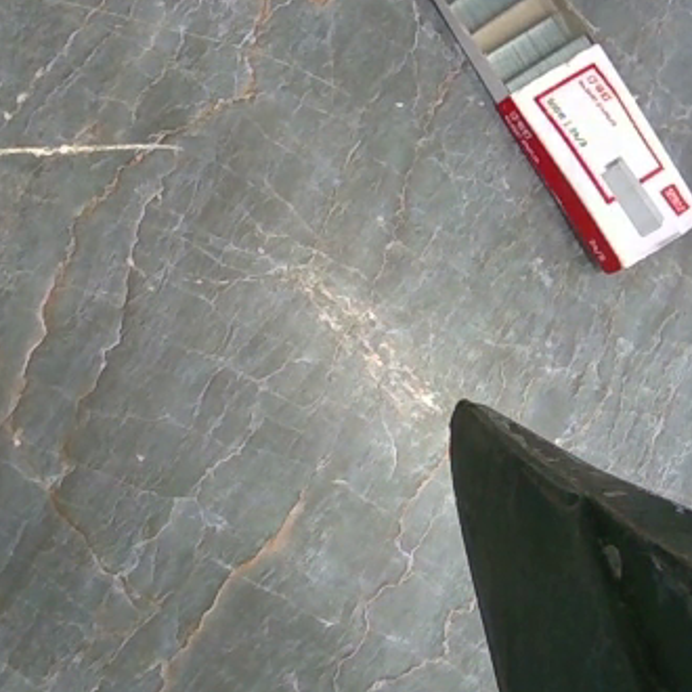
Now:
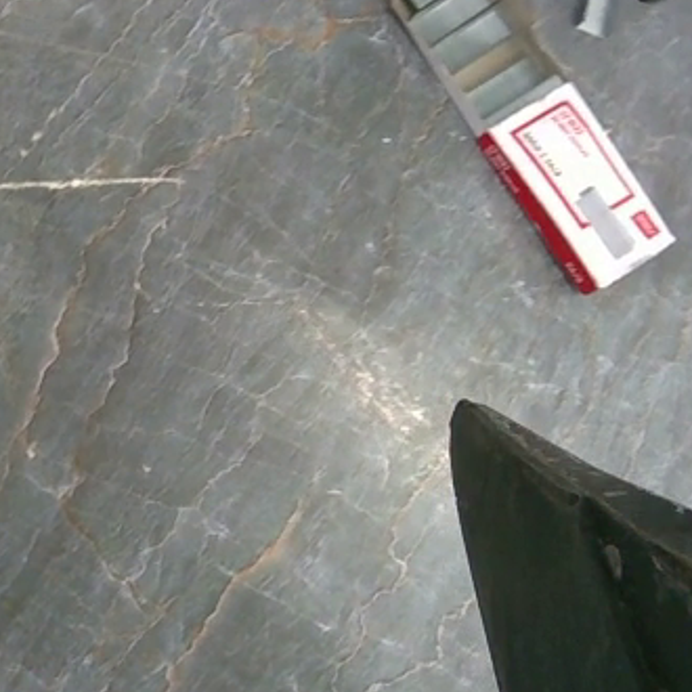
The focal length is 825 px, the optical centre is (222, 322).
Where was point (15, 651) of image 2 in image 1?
[1, 649]
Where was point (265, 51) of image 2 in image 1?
[270, 6]
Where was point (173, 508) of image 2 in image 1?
[168, 499]
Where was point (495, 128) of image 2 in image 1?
[517, 94]
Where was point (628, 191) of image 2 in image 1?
[657, 164]
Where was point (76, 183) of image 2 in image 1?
[65, 149]
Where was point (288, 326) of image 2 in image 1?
[292, 305]
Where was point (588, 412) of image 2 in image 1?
[606, 397]
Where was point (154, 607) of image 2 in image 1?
[147, 602]
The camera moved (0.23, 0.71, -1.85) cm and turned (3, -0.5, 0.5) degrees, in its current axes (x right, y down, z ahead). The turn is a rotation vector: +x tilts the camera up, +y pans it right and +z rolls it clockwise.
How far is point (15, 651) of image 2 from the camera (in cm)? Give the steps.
Match in image 1: (1, 649)
Lens distortion: small
With the camera's turn undone = (1, 649) rotated by (-3, 0.5, -0.5) degrees = (7, 701)
Shift in y = 701 - 651 = 50 px
Pixels from centre = 701 - 322 = 379 px
Depth = (focal length * move down - pixels from centre * move ahead) / shift = (825 * 0.71 - 379 * (-1.85)) / 50 = (585.75 - (-701.15)) / 50 = 1286.9 / 50 = 25.7 cm
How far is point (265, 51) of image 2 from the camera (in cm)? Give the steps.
Match in image 1: (270, 6)
Lens distortion: small
With the camera's turn undone = (270, 6) rotated by (-3, 0.5, -0.5) degrees = (274, 54)
Shift in x = 274 - 265 = 9 px, too small to triangulate
Depth by eye: about 29.1 cm
